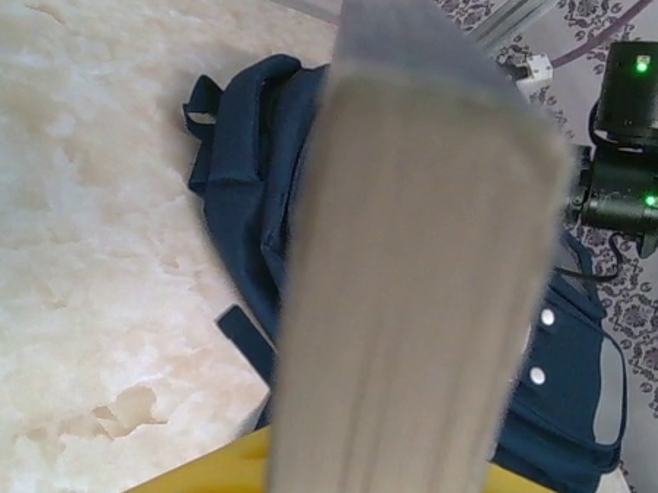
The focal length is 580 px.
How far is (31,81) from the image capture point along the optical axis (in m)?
0.41

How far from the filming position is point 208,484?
0.232 ft

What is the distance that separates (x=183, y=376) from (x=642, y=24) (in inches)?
29.06

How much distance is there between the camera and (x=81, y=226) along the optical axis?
0.38 metres

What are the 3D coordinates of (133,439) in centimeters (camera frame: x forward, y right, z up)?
(34.1, -11.6, -11.4)

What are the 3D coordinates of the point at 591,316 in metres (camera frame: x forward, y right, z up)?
(0.576, 0.266, -0.071)

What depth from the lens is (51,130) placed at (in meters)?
0.40

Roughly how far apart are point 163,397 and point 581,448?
357 mm

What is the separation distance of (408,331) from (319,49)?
0.68 meters

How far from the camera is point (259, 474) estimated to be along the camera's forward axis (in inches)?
2.90

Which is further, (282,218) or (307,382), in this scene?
(282,218)

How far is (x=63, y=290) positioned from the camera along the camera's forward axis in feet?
1.16

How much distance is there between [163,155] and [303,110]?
0.12 meters

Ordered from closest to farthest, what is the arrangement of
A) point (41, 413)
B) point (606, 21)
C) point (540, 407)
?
1. point (41, 413)
2. point (540, 407)
3. point (606, 21)

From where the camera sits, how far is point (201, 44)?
0.54 meters

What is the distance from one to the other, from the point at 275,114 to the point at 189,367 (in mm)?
200

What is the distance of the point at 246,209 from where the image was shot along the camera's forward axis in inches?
16.51

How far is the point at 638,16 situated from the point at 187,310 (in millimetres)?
713

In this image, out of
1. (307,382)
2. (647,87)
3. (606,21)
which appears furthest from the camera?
(606,21)

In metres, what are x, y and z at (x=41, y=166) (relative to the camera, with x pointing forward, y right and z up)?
(0.382, -0.190, 0.053)

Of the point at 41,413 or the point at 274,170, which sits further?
the point at 274,170

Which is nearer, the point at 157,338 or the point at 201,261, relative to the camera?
the point at 157,338

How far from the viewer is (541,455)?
1.545 ft
